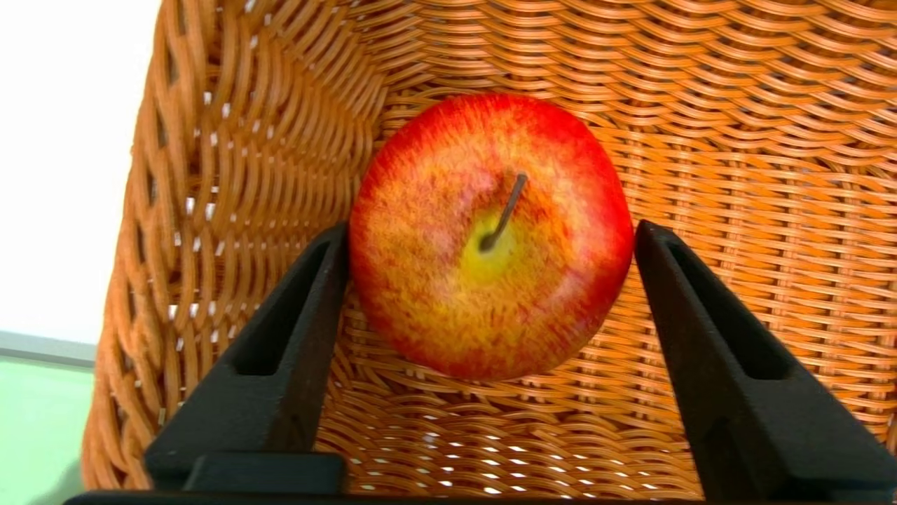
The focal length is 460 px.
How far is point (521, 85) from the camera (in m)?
0.173
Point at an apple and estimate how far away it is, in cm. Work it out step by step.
Position in the image: (490, 223)
Endpoints: (490, 94), (490, 380)
Size in pixels = 380 - 94 = 286 px
Real size: about 7.2 cm
Depth = focal length * real size / size in pixels = 460 * 7.2 / 286 = 11.6 cm
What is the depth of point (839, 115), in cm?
16.2
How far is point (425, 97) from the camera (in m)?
0.181
